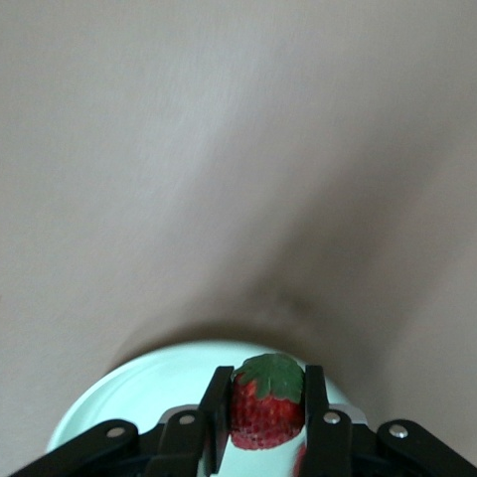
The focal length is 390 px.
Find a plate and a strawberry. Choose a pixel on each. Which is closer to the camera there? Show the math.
Plate: at (140, 398), depth ≈ 24.2 cm
Strawberry: at (265, 408), depth ≈ 13.3 cm
Depths: 13.3 < 24.2
Closer: strawberry
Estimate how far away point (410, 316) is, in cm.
25.0
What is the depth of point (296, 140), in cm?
22.0
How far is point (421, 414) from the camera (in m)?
0.268
